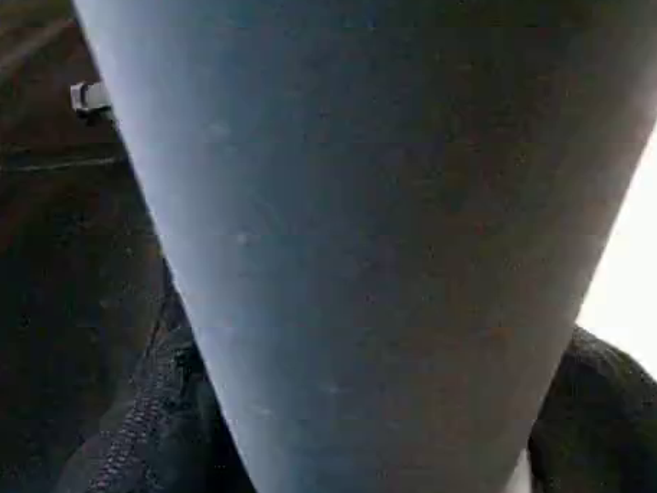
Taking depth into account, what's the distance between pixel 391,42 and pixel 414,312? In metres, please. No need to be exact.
0.02 metres
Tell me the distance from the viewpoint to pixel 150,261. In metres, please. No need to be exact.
0.19 metres
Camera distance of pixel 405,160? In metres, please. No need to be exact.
0.04 metres
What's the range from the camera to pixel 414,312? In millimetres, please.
44 millimetres
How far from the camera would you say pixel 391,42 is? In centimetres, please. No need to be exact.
3 centimetres
